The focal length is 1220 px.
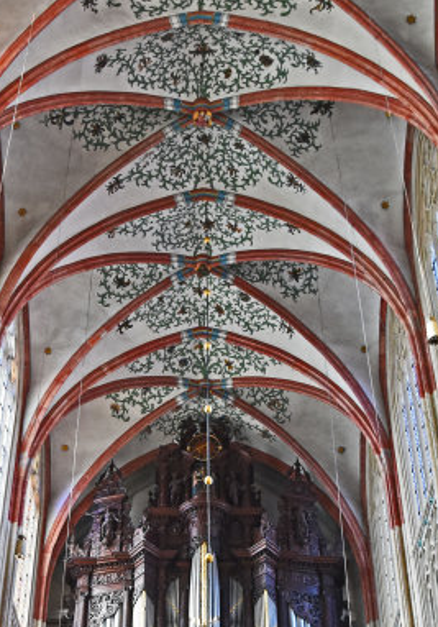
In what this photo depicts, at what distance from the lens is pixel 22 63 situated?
18.0 m

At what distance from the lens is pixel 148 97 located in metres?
20.0

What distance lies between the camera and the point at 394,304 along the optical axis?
2019 cm

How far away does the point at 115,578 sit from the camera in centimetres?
2601

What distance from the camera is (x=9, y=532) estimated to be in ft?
70.7

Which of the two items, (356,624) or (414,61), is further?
(356,624)

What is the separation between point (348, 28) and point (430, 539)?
25.5 ft

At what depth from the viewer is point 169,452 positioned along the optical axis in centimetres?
2807

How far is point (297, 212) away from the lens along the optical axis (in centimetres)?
2185

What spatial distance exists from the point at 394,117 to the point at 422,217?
177 cm

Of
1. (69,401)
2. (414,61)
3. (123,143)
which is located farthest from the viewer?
(69,401)

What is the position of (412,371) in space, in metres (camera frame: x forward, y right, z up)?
(20.91, 3.25, -0.99)

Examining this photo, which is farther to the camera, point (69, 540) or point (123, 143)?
point (69, 540)

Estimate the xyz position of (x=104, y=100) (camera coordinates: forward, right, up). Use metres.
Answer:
(19.61, -1.83, 3.37)

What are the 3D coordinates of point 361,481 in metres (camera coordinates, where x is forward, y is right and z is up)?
(26.82, 3.10, -3.68)

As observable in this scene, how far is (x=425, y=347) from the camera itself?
19.1m

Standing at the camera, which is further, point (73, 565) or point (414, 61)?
point (73, 565)

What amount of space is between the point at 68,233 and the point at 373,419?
6870mm

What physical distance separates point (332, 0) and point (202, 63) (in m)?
2.65

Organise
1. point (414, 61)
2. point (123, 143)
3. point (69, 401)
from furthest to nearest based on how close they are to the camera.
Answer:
point (69, 401) > point (123, 143) > point (414, 61)

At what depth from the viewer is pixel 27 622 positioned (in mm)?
24650

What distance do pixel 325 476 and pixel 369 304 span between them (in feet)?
18.2

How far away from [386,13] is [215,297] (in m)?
8.10
